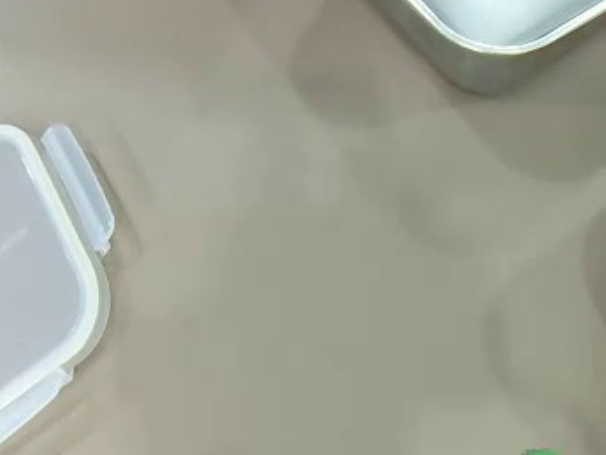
What's the camera depth reading for the spot at (360, 34) in mm? 280 millimeters
What's the camera depth reading for the spot at (564, 313) in mm? 239 millimeters
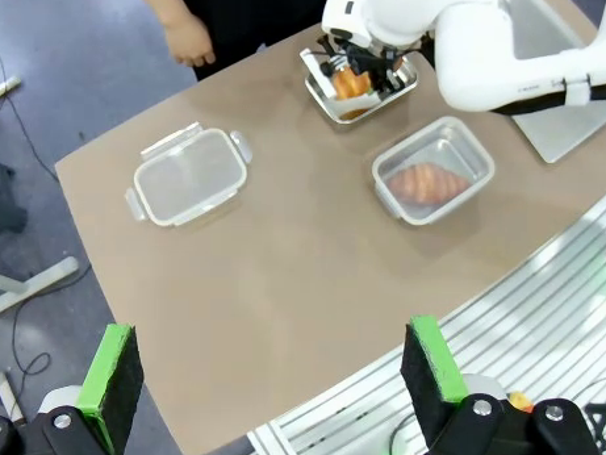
What's the camera depth reading for the spot at (11, 32) in mm? 2035 millimeters
What's the camera depth reading for the spot at (515, 69) in mm? 483 millimeters
